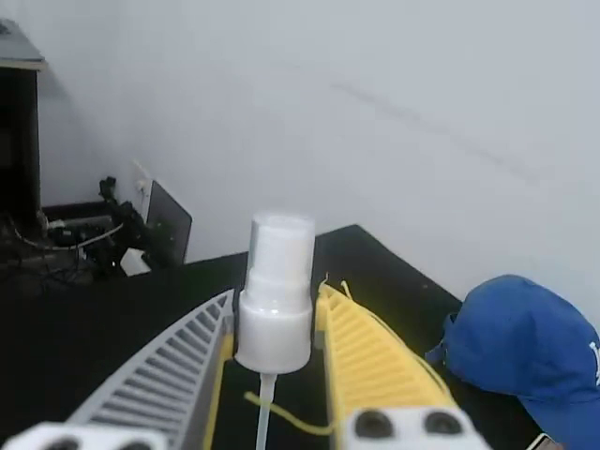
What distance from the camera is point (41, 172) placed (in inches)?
67.60

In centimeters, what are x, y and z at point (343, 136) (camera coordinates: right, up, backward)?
(10.5, 15.9, -81.7)

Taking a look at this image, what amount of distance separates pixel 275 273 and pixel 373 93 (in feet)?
2.248

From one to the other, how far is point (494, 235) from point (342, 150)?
32.0cm

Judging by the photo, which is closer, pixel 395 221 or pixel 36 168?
pixel 395 221

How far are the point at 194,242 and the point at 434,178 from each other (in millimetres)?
851

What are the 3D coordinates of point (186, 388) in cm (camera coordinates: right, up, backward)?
(-2.1, -3.4, -8.7)

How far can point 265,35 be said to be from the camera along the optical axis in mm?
936

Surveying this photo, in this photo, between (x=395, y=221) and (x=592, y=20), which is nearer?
(x=592, y=20)

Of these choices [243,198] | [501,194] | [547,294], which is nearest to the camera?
[547,294]

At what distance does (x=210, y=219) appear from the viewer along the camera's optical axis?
1234 mm

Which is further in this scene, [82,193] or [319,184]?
[82,193]

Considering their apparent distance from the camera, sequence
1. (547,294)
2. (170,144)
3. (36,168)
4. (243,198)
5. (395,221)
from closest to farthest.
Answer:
(547,294)
(395,221)
(243,198)
(170,144)
(36,168)

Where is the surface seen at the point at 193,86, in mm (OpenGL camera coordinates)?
(-264, 369, -1187)

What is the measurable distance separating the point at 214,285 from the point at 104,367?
0.181m

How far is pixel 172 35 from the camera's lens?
1.226 metres

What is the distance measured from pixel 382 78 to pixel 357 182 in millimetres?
189

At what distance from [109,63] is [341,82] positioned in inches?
43.17

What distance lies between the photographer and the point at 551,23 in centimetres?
52.8

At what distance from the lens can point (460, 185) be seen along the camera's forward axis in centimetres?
65.0

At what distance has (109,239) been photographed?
180.9cm

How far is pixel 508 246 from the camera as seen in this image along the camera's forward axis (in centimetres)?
60.8

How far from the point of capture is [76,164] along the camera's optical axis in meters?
1.713
